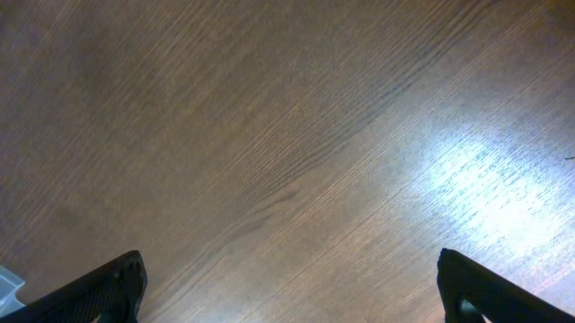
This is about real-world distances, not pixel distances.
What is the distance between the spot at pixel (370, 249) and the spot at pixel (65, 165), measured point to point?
My estimate is 34.1 cm.
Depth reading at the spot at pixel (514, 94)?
Somewhere near 27.9 cm.
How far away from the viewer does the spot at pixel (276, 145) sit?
I'd estimate 29.6 cm.
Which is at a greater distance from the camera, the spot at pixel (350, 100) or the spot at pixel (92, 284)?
The spot at pixel (350, 100), by depth.
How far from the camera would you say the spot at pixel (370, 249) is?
It's roughly 32.2 cm from the lens.
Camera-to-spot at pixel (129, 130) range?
29.5 cm or so.
